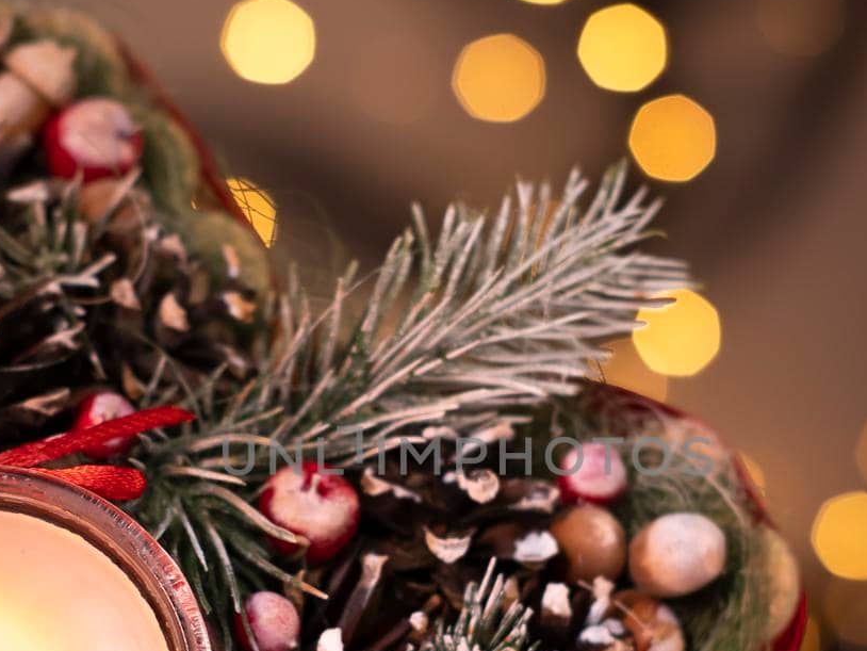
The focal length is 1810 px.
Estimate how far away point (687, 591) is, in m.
0.293
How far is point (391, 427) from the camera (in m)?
0.288
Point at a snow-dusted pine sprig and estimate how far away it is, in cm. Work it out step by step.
Location: (397, 380)
Edges: (182, 559), (627, 186)
Apparent size = sqrt((627 - 182)^2 + (559 - 186)^2) = 581 px
True size ≈ 9.5 cm
Depth = focal length * true size / apparent size = 1810 * 9.5 / 581 = 29.6 cm
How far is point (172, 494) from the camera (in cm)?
28.1
